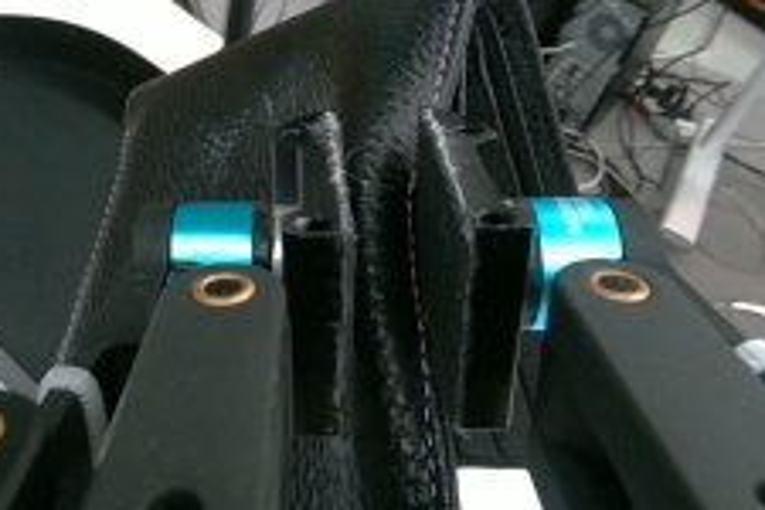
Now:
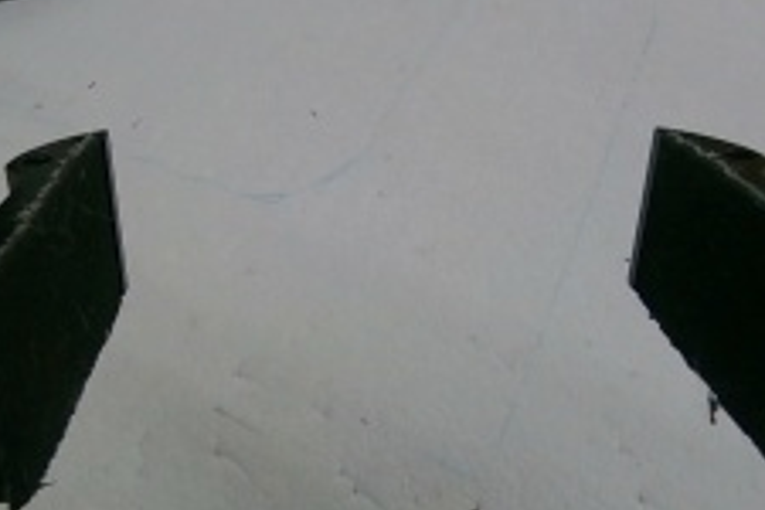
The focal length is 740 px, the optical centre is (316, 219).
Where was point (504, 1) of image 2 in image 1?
out of view
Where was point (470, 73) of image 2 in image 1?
out of view
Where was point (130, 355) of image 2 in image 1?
out of view
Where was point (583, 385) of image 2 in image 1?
out of view
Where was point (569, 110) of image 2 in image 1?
out of view
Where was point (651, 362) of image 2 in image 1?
out of view
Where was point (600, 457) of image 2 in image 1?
out of view
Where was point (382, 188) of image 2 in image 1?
out of view
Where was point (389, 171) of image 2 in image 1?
out of view
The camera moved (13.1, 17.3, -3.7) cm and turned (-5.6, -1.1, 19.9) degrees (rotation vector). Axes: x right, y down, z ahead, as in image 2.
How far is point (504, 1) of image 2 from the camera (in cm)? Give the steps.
Match in image 1: out of view, so can't triangulate
Depth ~ 29.2 cm
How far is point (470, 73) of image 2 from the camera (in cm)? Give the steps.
Match in image 1: out of view, so can't triangulate
Depth ~ 26.4 cm
